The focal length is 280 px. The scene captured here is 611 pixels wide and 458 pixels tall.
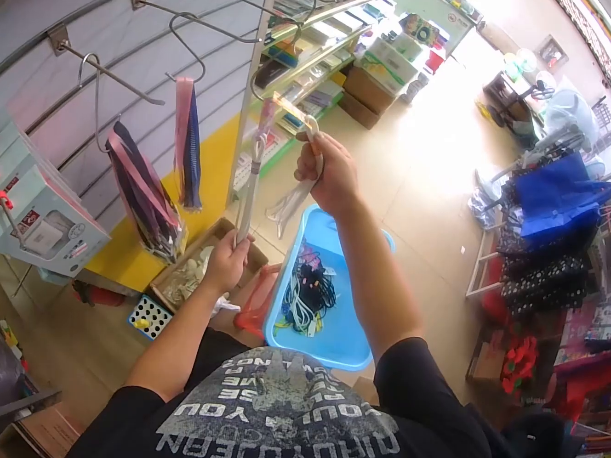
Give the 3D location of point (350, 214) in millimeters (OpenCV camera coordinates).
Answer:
(63, -19, 384)

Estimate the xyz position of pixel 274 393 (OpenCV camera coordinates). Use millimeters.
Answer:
(-33, 214, 320)

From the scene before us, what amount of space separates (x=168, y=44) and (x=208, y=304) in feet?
1.434

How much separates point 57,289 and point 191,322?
1570 millimetres

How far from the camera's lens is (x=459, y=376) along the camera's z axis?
177.0 centimetres

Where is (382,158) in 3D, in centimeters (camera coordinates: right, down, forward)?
(57.0, -50.4, 196.2)

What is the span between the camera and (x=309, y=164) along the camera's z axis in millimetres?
395

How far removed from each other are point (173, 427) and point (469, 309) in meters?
2.381

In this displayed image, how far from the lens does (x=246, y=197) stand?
154.2cm

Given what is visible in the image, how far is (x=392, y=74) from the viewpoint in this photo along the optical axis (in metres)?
1.628

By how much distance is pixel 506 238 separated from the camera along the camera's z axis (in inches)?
61.83

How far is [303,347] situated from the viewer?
0.959 metres

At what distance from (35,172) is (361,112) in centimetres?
213.1

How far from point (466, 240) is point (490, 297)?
603mm

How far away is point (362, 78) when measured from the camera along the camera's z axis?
68.18 inches

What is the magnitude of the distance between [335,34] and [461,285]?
2.021 m

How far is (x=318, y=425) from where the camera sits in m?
0.238

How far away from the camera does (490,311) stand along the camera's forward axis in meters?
1.775
